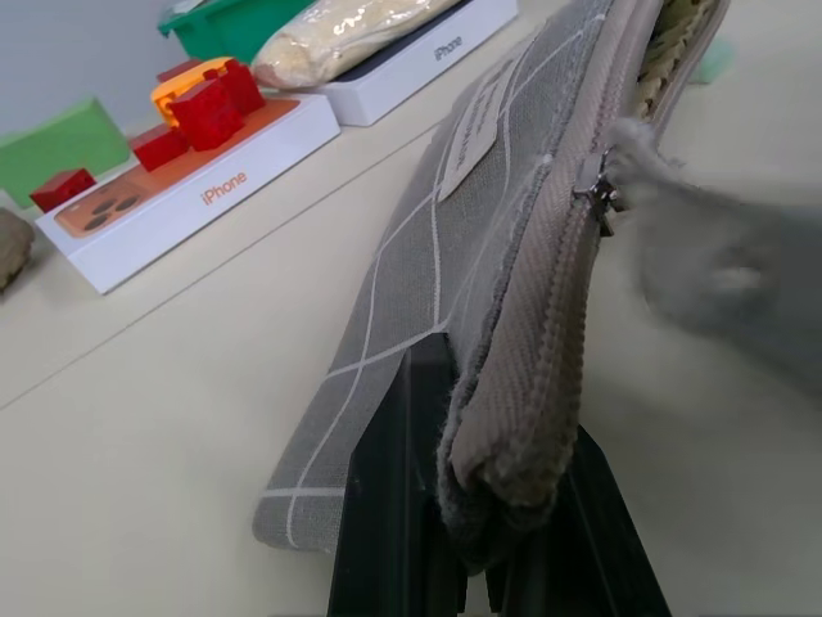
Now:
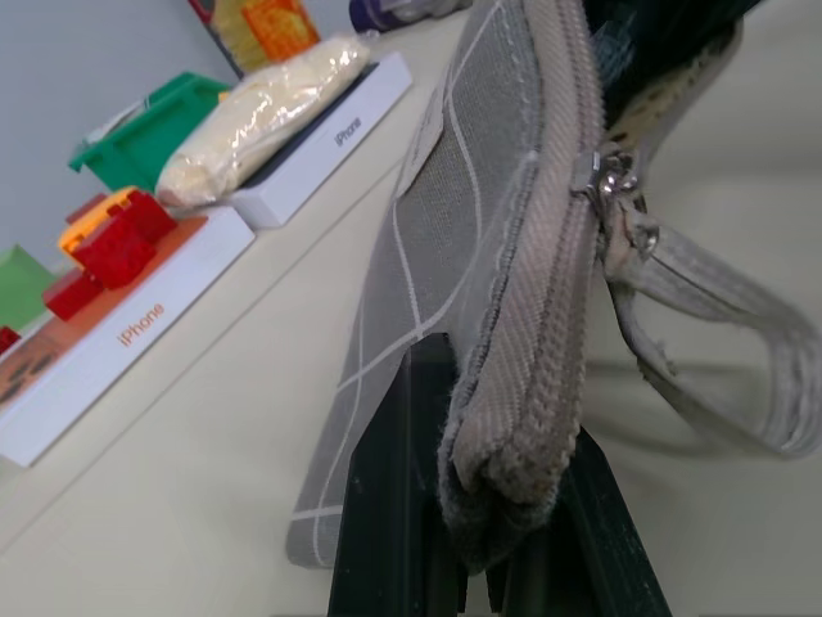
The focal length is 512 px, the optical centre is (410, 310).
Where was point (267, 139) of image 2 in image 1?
[372, 36]
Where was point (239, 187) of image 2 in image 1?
[334, 78]
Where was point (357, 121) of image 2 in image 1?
[459, 40]
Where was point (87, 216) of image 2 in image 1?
[181, 77]
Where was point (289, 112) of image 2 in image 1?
[396, 14]
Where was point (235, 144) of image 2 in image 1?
[341, 34]
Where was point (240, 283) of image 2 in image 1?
[323, 169]
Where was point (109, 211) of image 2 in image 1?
[205, 75]
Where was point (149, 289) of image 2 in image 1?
[236, 156]
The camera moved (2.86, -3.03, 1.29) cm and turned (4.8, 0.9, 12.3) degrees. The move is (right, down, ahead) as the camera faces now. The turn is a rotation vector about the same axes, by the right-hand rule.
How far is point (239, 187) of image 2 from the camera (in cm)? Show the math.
Match in image 1: (334, 78)
Lens distortion: small
With the camera's turn undone = (334, 78) rotated by (-4.8, -0.9, -12.3) degrees = (287, 148)
Disparity in x = 287 − 239 = 48 px
Pixels from centre = 287 − 410 = -123 px
Depth = (focal length × move right − pixels from centre × move ahead) / disparity = (512 × 2.86 − (-123) × 1.29) / 48 = (1464.32 − (-158.67)) / 48 = 1622.99 / 48 = 33.8 cm
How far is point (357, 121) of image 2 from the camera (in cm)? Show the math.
Match in image 1: (459, 40)
Lens distortion: small
With the camera's turn undone = (459, 40) rotated by (-4.8, -0.9, -12.3) degrees = (397, 89)
Disparity in x = 397 − 357 = 40 px
Pixels from centre = 397 − 410 = -13 px
Depth = (focal length × move right − pixels from centre × move ahead) / disparity = (512 × 2.86 − (-13) × 1.29) / 40 = (1464.32 − (-16.77)) / 40 = 1481.09 / 40 = 37.0 cm
